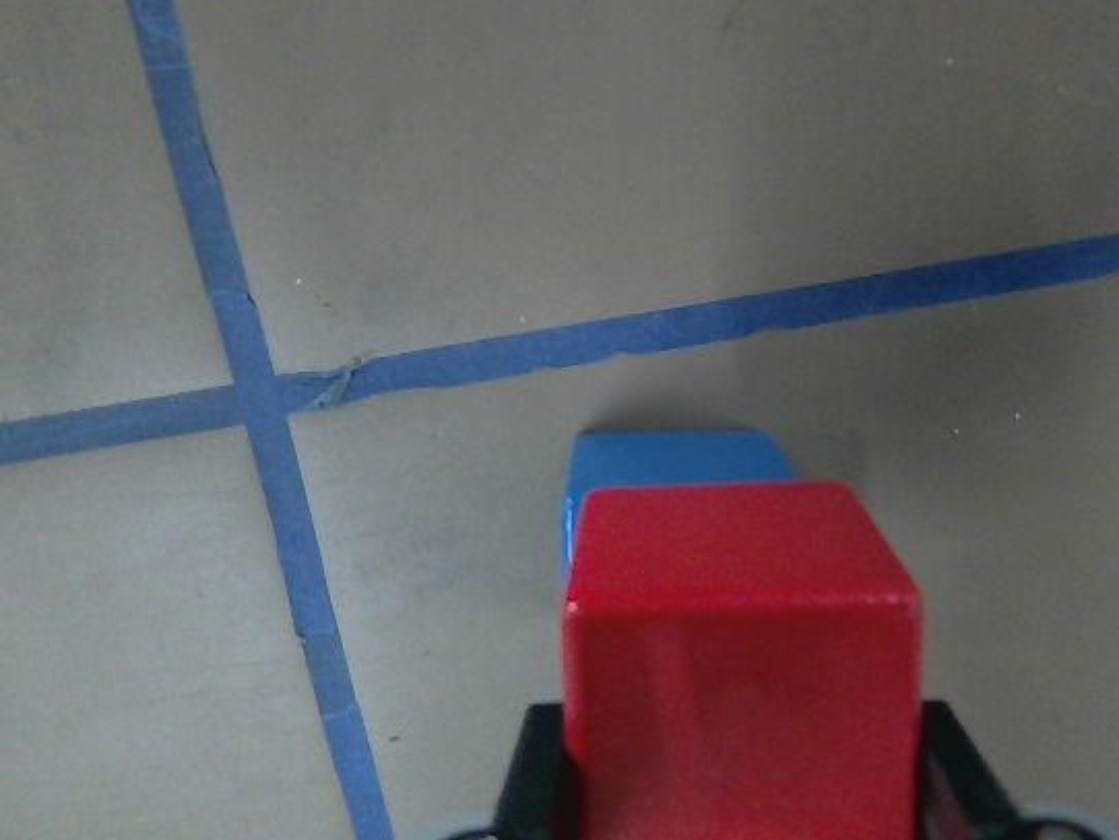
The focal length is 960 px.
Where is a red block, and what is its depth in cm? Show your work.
Position in the image: (746, 616)
Edges: (566, 693), (917, 693)
Size in the image = 917 - 566 = 351 px
Physical size ≈ 5.0 cm
Distance from the camera = focal length * physical size / size in the image = 960 * 5.0 / 351 = 13.7 cm
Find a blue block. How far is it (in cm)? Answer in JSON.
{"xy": [690, 455], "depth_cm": 21.7}
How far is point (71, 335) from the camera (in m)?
0.223
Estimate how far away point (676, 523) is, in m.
0.162
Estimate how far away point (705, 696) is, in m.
0.136
